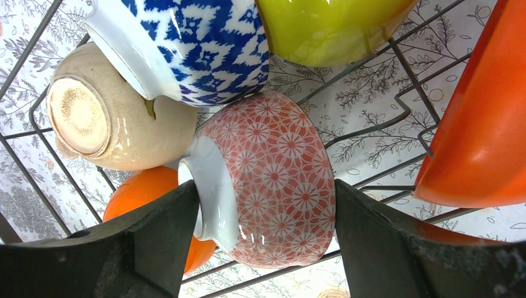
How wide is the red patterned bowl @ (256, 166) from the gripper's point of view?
About 70 mm
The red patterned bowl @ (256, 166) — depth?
About 131 mm
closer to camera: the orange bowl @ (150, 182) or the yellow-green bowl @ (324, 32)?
The yellow-green bowl
